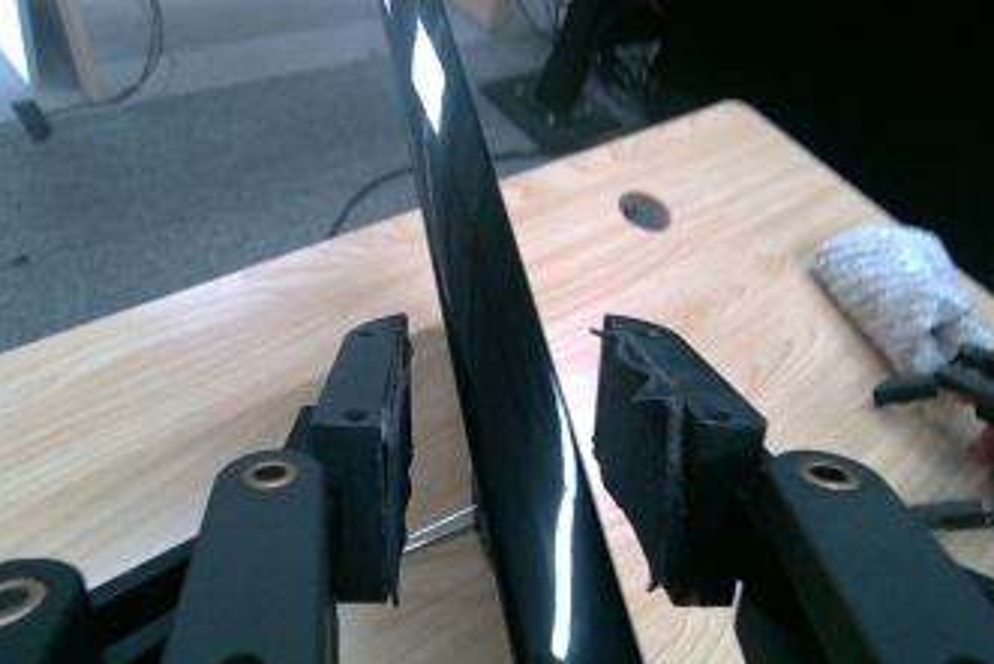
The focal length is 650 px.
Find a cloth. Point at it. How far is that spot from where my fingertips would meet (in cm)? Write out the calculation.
Where the fingertips would meet: at (499, 371), depth: about 11.2 cm
Cloth: at (893, 283), depth: about 49.7 cm
Forward = object depth - fingertip depth = 49.7 - 11.2 = 38.5 cm
Right of the fingertips: about 33.8 cm
Down from the fingertips: about -6.1 cm
Distance = sqrt(forward^2 + right^2 + down^2) = sqrt(38.5^2 + 33.8^2 + (-6.1)^2) = 51.6 cm
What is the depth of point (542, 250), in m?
0.515
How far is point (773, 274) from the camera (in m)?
0.554
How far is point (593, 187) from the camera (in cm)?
57.4
